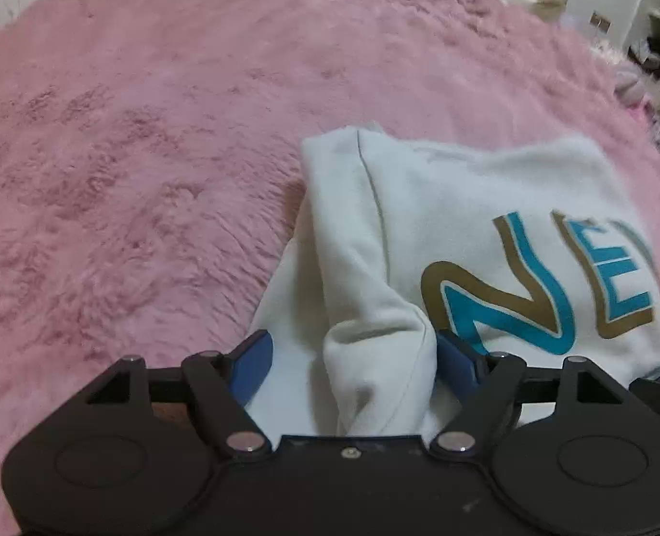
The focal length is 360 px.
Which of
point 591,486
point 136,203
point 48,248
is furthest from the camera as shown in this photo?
point 136,203

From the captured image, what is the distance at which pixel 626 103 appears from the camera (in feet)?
2.598

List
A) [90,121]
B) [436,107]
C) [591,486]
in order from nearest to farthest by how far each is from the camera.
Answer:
[591,486], [90,121], [436,107]

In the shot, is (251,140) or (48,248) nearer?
(48,248)

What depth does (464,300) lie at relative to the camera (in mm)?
147

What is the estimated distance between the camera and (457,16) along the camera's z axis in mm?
887

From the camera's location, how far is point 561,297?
149 millimetres

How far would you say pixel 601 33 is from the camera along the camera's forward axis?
1508mm

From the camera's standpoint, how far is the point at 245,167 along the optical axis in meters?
0.194

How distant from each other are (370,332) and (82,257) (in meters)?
0.129

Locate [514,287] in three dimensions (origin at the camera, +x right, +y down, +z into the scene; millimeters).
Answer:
(86, 9, 153)

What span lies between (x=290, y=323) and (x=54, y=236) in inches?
4.86

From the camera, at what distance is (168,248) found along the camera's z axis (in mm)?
150

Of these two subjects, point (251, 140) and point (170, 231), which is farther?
point (251, 140)

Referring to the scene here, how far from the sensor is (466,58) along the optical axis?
46.3 cm

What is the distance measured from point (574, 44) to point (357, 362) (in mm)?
1170

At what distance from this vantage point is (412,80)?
33.1 centimetres

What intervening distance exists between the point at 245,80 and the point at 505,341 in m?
0.272

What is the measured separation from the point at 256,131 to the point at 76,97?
16.8cm

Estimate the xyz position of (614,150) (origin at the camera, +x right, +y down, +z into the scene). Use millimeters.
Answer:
(383, -157, 357)

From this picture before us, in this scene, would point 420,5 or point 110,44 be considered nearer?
point 110,44

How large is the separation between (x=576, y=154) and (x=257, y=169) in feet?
0.742

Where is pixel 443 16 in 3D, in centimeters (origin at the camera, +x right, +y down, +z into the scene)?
(33.7, -76.4, 86.1)
